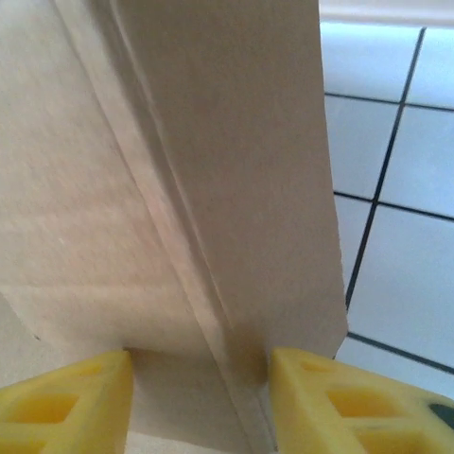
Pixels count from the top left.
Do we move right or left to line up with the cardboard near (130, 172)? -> left
